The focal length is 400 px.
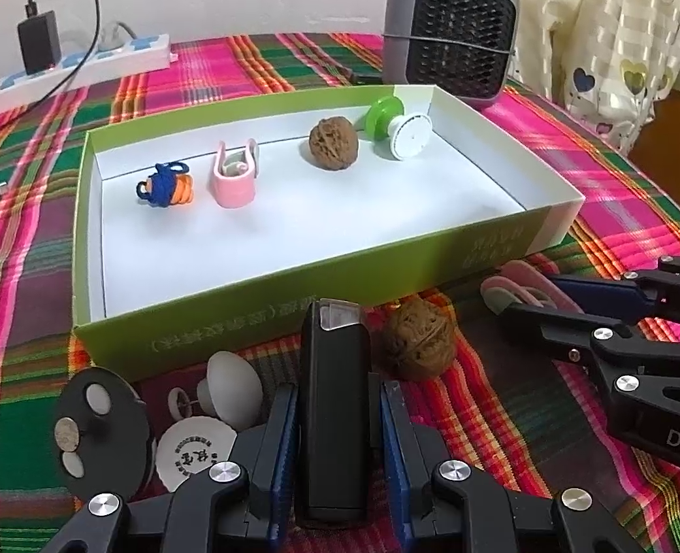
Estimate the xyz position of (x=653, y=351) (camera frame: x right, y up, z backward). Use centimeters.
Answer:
(9.6, -2.2, -9.4)

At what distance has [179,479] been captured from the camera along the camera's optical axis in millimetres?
94

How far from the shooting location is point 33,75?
299mm

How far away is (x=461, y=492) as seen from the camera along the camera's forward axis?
0.07 m

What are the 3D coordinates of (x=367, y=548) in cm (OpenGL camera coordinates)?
(0.8, -8.2, -10.2)

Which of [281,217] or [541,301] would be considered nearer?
[541,301]

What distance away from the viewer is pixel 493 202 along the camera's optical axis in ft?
0.76

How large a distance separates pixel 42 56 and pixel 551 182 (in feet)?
1.59

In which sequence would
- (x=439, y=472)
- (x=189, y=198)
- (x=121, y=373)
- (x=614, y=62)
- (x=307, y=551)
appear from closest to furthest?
(x=439, y=472) < (x=307, y=551) < (x=121, y=373) < (x=189, y=198) < (x=614, y=62)

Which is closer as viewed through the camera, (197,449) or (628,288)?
(197,449)

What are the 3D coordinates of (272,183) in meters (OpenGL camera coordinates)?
(-0.037, 0.052, -0.217)

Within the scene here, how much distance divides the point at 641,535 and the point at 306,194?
0.23 meters

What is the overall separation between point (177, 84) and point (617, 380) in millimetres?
383

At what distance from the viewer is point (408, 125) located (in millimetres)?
230

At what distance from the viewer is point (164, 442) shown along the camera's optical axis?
100 millimetres

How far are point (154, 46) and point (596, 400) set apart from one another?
1.535 feet

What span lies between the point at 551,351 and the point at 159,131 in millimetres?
225

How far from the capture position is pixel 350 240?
0.632 ft

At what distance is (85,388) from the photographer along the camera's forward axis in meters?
0.10

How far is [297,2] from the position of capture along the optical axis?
50.5cm

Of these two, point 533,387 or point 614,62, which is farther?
point 614,62

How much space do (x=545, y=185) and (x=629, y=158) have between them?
0.93 m

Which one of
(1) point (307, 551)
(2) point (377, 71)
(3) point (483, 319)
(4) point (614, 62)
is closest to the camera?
(1) point (307, 551)
